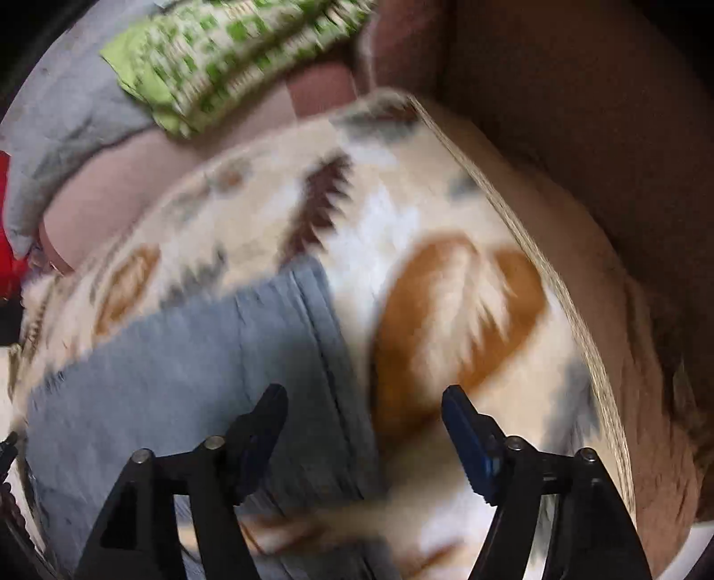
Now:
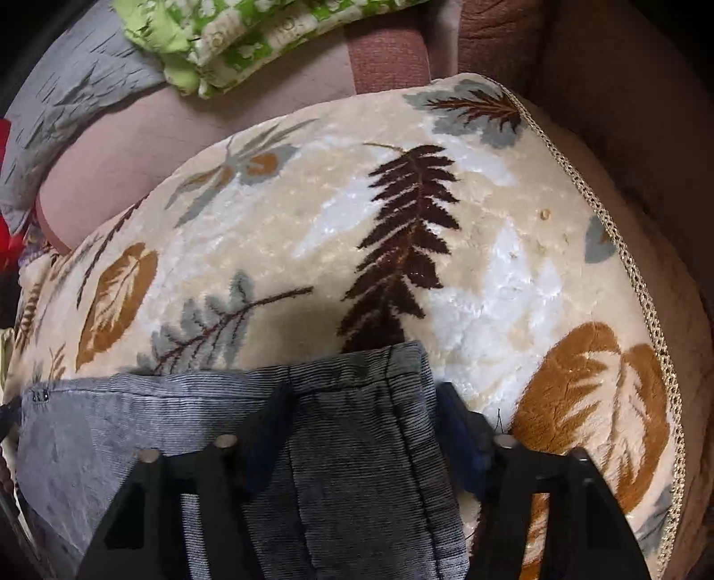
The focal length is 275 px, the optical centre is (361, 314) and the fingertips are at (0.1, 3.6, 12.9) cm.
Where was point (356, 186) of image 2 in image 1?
[290, 188]
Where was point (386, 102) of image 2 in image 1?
[316, 128]
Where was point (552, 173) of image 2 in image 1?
[433, 151]
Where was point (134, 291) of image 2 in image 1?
[144, 278]
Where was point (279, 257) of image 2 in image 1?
[243, 236]
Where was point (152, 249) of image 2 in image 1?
[155, 246]
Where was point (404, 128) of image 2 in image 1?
[326, 145]
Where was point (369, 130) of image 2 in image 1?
[303, 151]
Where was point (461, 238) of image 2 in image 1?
[351, 205]
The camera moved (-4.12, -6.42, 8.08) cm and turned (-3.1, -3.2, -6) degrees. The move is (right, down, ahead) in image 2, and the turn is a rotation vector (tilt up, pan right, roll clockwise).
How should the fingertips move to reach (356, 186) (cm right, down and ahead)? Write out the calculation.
Match in image 1: (290, 188)
Lens distortion: too large to triangulate
Depth by eye ≈ 16.8 cm
Right of the camera ≈ -0.3 cm
Down from the camera ≈ -8.4 cm
Offset = (right, down, depth) - fingertips = (-0.3, -8.4, 16.8) - (0.1, 3.6, 12.9) = (-0.4, -12.0, 3.9) cm
Between the fingers? no
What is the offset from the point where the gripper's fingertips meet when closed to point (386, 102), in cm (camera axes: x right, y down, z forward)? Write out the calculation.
Match in image 1: (316, 128)
Lens distortion: too large to triangulate
Depth by eye ≈ 21.4 cm
Right of the camera ≈ 2.5 cm
Down from the camera ≈ -21.2 cm
Offset = (right, down, depth) - fingertips = (2.5, -21.2, 21.4) - (0.1, 3.6, 12.9) = (2.4, -24.8, 8.5) cm
Between the fingers? no
